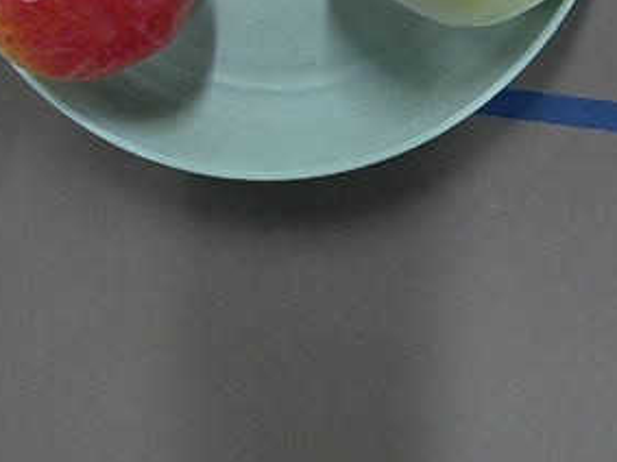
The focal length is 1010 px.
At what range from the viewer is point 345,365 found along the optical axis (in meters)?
0.361

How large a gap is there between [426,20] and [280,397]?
14.4 cm

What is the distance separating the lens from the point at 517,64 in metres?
0.311

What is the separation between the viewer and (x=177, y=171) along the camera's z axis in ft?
1.206

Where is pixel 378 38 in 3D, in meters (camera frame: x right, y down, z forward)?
(0.024, -0.066, 0.343)

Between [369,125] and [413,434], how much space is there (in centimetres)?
11.2

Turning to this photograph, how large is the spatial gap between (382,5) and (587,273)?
11.6cm

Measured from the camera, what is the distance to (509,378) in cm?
35.0

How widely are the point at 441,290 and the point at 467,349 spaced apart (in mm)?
23

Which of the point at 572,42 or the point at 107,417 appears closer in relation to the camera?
the point at 572,42

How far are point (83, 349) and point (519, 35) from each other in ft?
0.637

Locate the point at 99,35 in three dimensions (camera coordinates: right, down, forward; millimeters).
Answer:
(-62, -58, 306)

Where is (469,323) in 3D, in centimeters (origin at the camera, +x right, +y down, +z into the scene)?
(5.7, 3.3, 35.2)

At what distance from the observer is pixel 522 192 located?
0.345 meters

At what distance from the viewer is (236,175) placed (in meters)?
0.330

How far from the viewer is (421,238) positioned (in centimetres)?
35.3

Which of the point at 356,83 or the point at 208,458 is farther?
the point at 208,458

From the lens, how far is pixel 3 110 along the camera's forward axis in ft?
1.239

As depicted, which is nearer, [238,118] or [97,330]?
[238,118]

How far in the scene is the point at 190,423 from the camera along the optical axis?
14.71 inches

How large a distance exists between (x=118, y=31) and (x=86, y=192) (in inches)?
3.36
